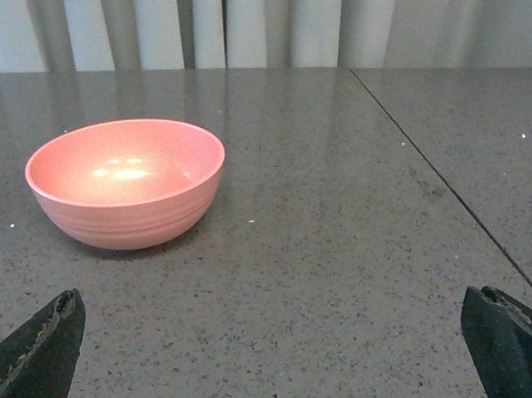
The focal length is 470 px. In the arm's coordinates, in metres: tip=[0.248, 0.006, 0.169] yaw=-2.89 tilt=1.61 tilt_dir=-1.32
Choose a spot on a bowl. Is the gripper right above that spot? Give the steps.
Bowl: at (127, 220)
Going straight down, the gripper lands: below the image
Error right in the image ~ -0.066 m
Error up in the image ~ 0.160 m
Image right, in the arm's axes = (cos(yaw), sin(yaw)) = (cos(-2.89), sin(-2.89)) = (-0.969, -0.249)
Image up, in the arm's axes = (-sin(yaw), cos(yaw)) = (0.249, -0.969)
Move = error right * image right + error up * image up = -0.066 * (-0.969, -0.249) + 0.160 * (0.249, -0.969) = (0.104, -0.139) m
Target = tip + move = (0.248, 0.006) + (0.104, -0.139) = (0.352, -0.133) m
Distance to move = sqrt(0.104**2 + (-0.139)**2) = 0.174 m
Lined up (within 0.02 m)? 0.174 >= 0.02, so no
